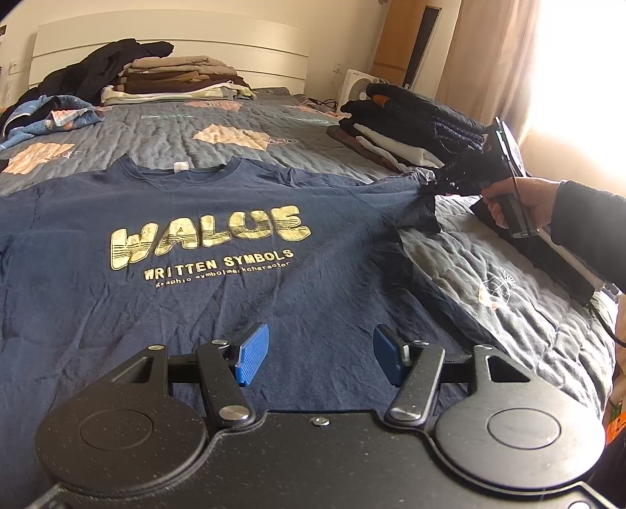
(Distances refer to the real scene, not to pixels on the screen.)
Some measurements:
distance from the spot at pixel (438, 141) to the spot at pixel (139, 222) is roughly 0.636 m
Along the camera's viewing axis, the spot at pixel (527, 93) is 1.013 m out.
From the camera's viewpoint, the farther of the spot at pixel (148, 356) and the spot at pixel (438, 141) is the spot at pixel (438, 141).
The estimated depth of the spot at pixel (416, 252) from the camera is 0.401 m.
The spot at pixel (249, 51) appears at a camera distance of 1.348 m.
